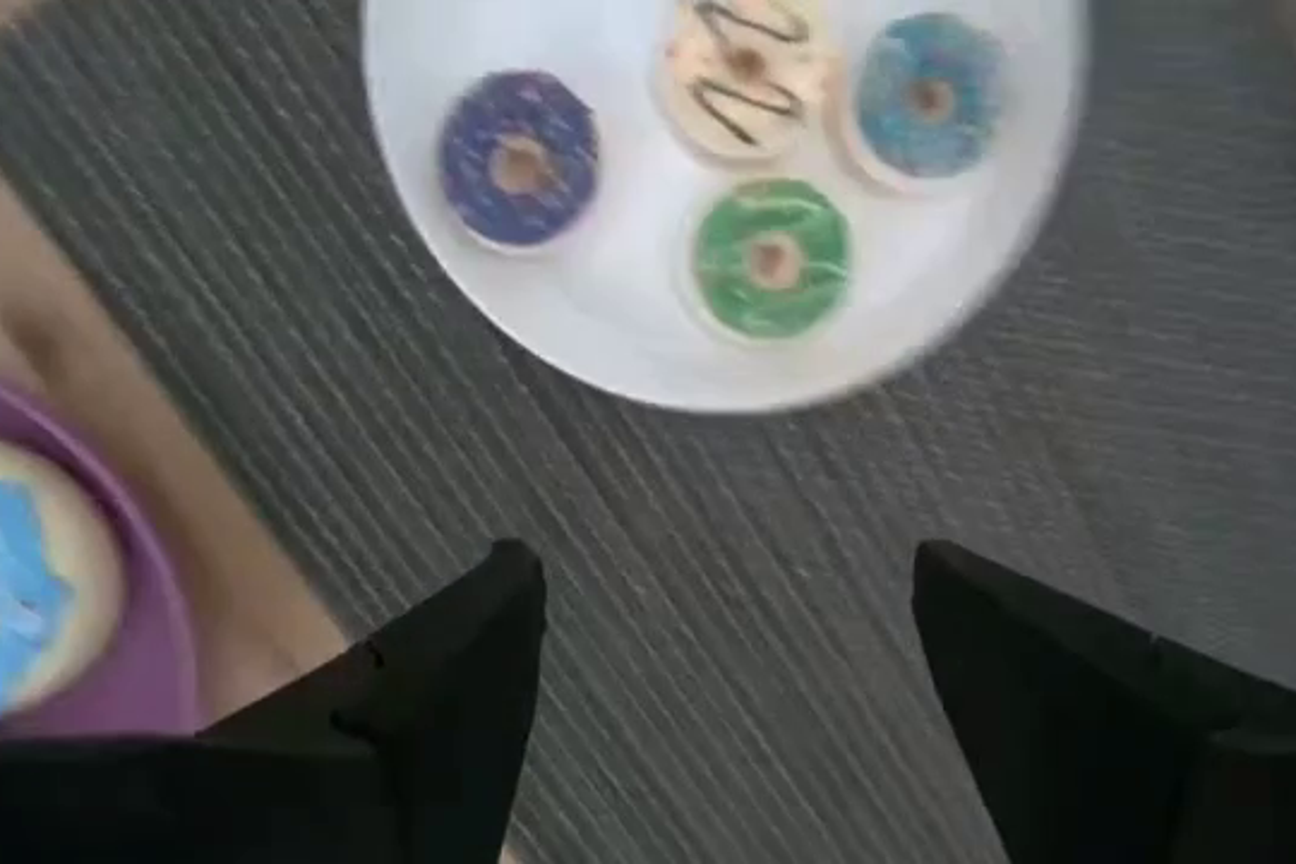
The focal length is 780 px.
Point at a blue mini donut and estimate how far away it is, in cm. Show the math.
Position in the image: (519, 130)
Edges: (519, 73), (519, 248)
Apparent span = 248 - 73 = 175 px
Physical span ≈ 4.7 cm
Distance from the camera = focal length · physical span / apparent span = 780 · 4.7 / 175 = 20.9 cm
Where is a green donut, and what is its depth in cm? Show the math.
Position in the image: (769, 243)
Edges: (770, 178), (770, 339)
Apparent span = 339 - 178 = 161 px
Physical span ≈ 4.5 cm
Distance from the camera = focal length · physical span / apparent span = 780 · 4.5 / 161 = 21.8 cm
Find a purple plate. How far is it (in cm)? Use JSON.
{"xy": [135, 692], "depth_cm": 23.1}
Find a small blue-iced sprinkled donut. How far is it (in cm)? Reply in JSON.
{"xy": [1, 548], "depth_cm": 20.8}
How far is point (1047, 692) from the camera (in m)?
0.08
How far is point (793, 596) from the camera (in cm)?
25.7
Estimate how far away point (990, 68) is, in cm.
21.7
